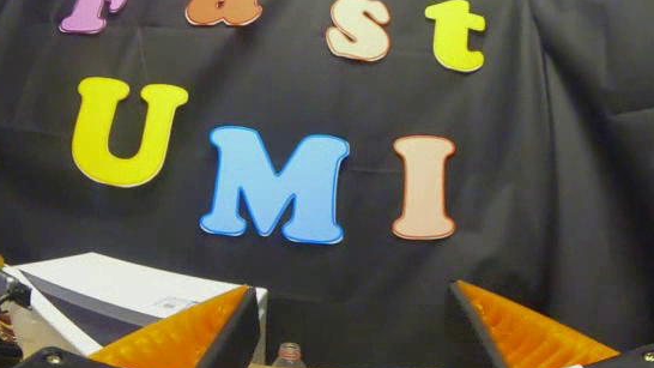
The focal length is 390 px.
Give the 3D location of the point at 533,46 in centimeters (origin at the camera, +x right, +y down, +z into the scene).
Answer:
(57.6, -41.8, 89.2)

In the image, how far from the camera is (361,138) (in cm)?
95.3

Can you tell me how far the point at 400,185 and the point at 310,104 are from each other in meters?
0.322

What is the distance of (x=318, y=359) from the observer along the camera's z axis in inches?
35.62

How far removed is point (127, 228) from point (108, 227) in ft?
0.183

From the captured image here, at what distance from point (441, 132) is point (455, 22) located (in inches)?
15.06

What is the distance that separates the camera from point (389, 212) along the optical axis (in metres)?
0.944

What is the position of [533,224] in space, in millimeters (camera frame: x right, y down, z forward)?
(496, 128, 839)

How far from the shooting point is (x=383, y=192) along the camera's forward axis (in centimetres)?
94.7

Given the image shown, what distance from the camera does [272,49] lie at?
0.948 meters

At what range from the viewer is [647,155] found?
50.8 centimetres

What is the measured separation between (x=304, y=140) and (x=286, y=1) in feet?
1.503

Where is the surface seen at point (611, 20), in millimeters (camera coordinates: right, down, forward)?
(603, -366, 578)

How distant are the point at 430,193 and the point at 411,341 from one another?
0.444 m

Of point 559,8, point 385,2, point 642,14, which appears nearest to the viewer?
point 642,14

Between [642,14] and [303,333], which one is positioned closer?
[642,14]

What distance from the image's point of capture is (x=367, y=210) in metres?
0.943

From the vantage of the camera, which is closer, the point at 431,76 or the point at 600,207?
the point at 600,207

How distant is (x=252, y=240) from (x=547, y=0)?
1070 mm

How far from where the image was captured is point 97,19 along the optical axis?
871 mm

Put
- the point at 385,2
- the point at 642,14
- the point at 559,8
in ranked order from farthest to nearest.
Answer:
the point at 385,2, the point at 559,8, the point at 642,14

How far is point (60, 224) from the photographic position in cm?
84.4
